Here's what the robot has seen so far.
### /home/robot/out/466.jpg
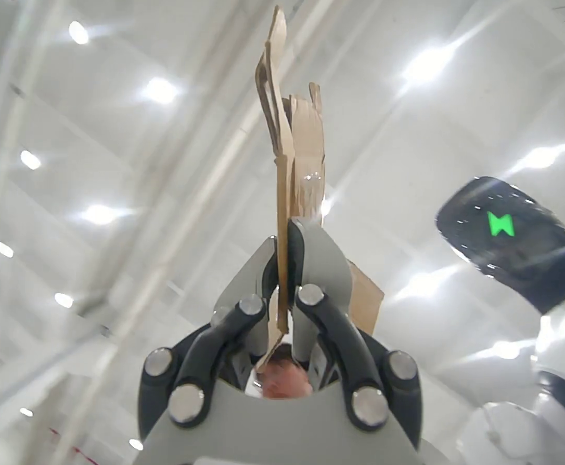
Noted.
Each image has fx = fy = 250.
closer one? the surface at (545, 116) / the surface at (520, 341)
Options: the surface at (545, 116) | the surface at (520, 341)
the surface at (545, 116)
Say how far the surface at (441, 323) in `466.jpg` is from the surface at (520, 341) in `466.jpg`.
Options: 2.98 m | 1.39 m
1.39 m
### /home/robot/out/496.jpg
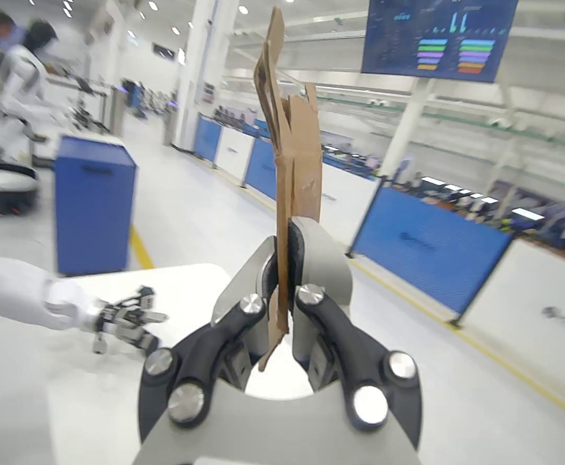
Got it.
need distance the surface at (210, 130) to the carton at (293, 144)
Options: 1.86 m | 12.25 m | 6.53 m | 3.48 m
6.53 m
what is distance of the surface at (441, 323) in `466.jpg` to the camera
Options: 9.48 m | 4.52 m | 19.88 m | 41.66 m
4.52 m
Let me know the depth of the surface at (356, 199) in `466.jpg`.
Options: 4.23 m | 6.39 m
4.23 m
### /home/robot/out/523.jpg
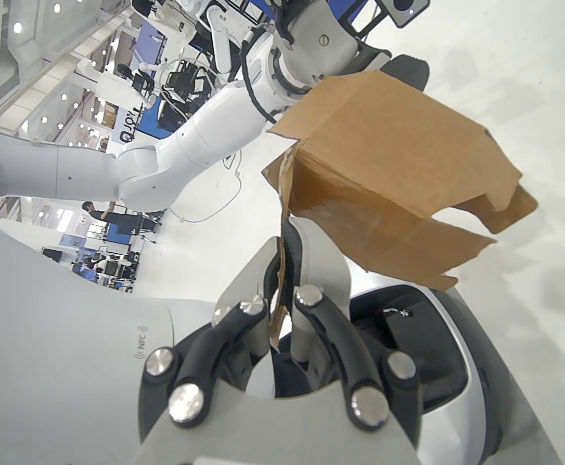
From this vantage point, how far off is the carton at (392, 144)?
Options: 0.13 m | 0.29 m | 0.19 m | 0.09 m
0.13 m
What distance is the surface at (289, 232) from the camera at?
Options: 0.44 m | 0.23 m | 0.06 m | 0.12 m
0.12 m
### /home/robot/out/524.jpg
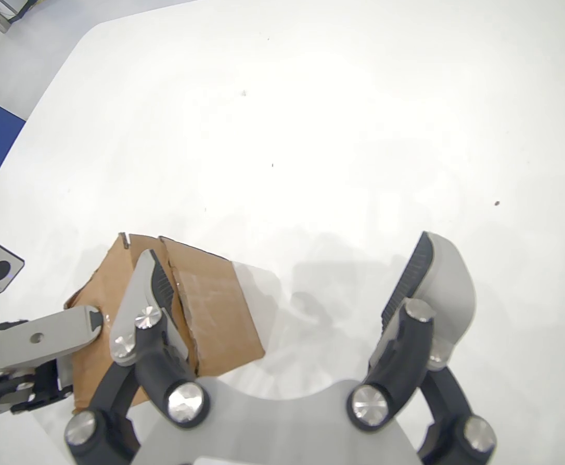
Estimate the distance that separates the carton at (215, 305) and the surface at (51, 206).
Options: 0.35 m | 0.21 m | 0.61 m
0.35 m
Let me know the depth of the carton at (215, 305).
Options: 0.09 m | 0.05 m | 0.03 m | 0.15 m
0.15 m
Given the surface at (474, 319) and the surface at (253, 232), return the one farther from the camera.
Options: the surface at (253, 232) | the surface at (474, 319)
the surface at (253, 232)
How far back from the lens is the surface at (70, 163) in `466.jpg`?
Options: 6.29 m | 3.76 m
3.76 m
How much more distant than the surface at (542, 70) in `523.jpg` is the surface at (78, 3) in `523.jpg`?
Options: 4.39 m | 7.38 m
4.39 m
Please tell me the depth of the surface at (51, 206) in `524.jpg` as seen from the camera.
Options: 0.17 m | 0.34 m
0.34 m
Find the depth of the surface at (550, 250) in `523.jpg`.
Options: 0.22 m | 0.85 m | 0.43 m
0.22 m
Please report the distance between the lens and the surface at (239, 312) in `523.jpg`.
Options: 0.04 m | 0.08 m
0.08 m
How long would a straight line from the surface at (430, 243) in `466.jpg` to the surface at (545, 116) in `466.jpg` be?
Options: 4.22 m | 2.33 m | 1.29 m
2.33 m
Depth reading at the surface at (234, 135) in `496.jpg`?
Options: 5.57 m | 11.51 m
5.57 m
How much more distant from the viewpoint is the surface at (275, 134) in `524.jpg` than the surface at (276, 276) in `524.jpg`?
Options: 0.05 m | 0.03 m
0.05 m
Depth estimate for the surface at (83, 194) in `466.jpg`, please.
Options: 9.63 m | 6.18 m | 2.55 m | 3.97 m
3.97 m
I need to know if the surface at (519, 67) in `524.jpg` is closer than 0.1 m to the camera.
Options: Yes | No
No
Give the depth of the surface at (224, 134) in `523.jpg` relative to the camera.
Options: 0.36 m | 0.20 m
0.36 m
